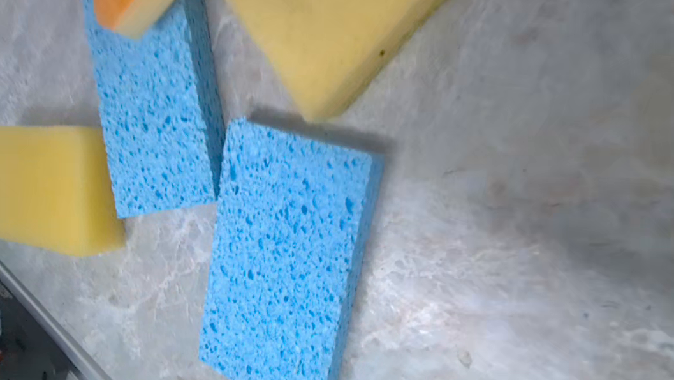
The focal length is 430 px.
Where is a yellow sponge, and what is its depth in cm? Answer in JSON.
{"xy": [43, 167], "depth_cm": 25.3}
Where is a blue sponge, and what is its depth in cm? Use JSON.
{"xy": [298, 190], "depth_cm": 18.4}
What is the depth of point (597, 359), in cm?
14.8
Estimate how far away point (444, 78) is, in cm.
16.4
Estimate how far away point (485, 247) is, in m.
0.16
